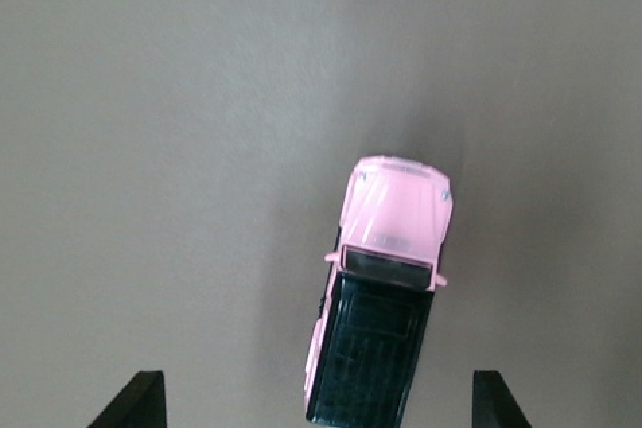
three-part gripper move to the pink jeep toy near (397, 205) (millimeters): 30 right, 48 up, 68 forward
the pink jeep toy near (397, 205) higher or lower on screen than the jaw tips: higher
